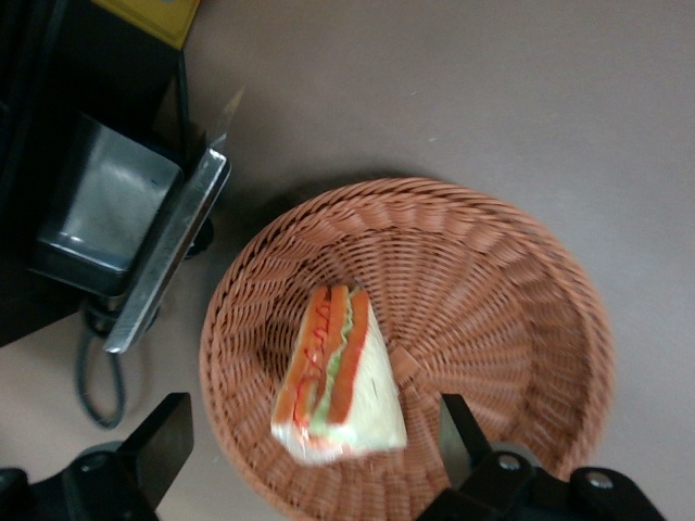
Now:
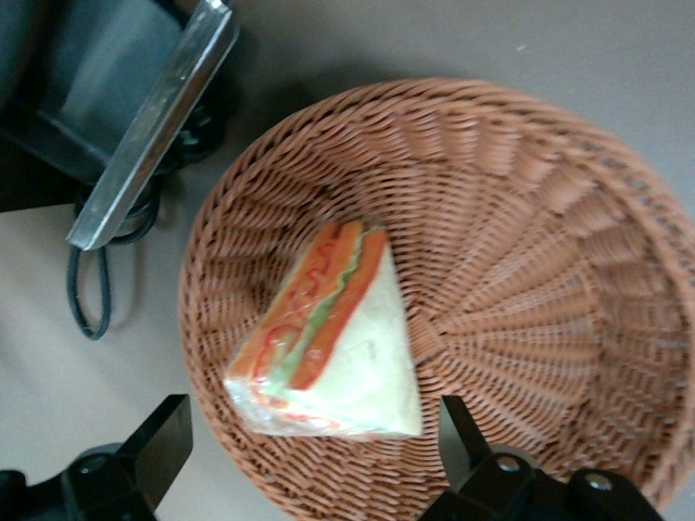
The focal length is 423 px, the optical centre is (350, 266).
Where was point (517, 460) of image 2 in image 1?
on the gripper
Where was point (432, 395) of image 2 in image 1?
[418, 409]
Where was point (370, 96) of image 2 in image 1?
[336, 197]
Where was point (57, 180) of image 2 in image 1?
[68, 296]
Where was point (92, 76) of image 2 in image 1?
[104, 211]
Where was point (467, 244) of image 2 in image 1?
[423, 287]
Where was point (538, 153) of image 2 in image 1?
[460, 218]
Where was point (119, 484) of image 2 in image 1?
on the gripper
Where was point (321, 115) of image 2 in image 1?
[301, 216]
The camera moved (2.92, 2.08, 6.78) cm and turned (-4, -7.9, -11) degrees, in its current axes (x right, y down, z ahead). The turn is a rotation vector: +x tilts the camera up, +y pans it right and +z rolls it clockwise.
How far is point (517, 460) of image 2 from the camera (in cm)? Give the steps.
In image 1: it moves with the camera, so can't triangulate
Estimated depth ≈ 10.4 cm
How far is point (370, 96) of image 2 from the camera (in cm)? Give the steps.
In image 1: (336, 197)
Lens distortion: small
Corrected for the turn = (336, 197) rotated by (4, 7.9, 11) degrees = (411, 170)
Parallax in y = 170 - 96 = 74 px
Pixels from centre = 170 - 266 = -96 px
Depth = (focal length · move down - pixels from centre · move ahead) / parallax = (423 · 2.08 - (-96) · 6.78) / 74 = (879.84 - (-650.88)) / 74 = 1530.72 / 74 = 20.7 cm
